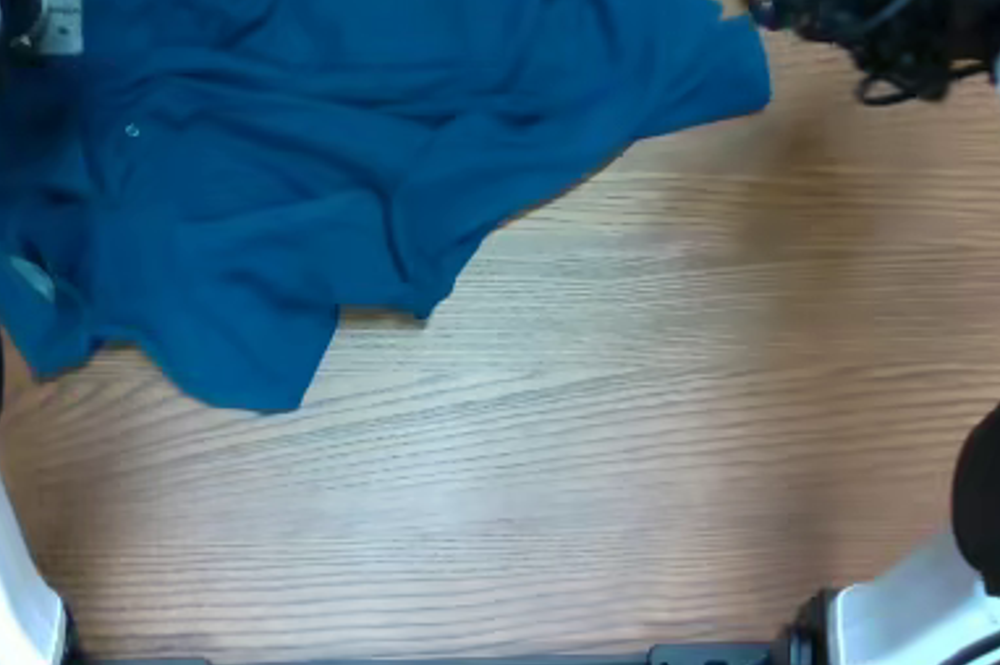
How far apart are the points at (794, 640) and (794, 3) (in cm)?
38.2
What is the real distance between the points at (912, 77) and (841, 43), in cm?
5.6
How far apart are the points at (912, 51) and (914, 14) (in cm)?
2.4
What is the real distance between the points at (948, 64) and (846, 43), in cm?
7.6
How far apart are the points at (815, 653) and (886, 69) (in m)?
0.353
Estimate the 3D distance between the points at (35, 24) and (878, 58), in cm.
53.5
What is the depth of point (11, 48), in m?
0.800
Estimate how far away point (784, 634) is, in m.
0.719
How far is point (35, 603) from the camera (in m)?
0.662
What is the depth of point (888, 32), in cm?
70.2
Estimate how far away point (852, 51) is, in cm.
72.7
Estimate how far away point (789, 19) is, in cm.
74.3
